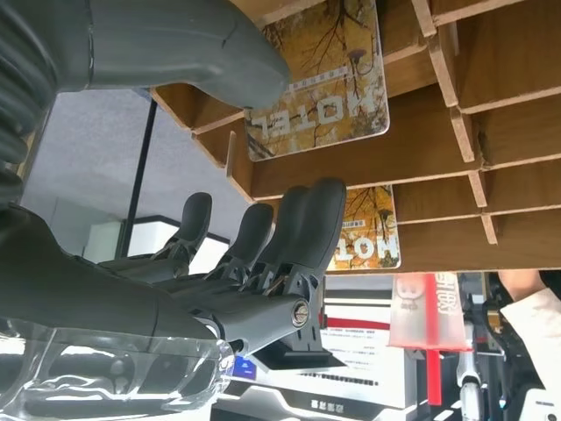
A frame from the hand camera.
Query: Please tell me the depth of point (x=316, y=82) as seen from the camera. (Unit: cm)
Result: about 12.4cm
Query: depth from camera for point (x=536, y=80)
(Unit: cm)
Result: about 11.5cm
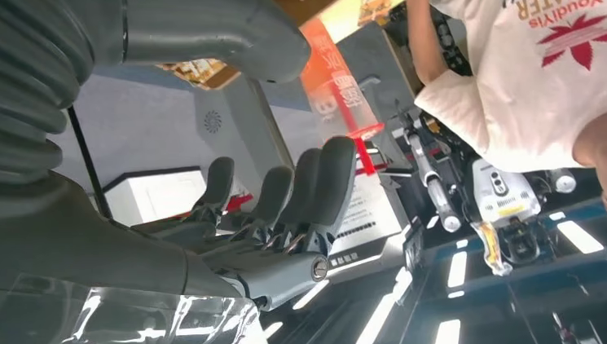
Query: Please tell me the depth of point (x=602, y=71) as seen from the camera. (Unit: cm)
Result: about 71.9cm
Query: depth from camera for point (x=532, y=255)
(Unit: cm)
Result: about 186.9cm
